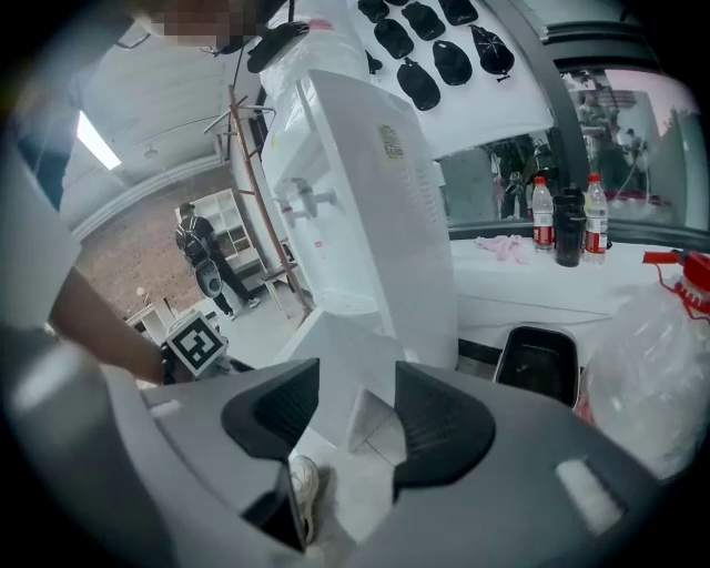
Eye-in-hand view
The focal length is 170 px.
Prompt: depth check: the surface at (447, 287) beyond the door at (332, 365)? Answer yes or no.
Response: no

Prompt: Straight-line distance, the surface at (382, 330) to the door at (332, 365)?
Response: I'd say 35.8 cm.

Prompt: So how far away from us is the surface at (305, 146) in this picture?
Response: Roughly 21.6 cm.

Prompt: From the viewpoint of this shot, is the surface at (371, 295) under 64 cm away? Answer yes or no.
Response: yes

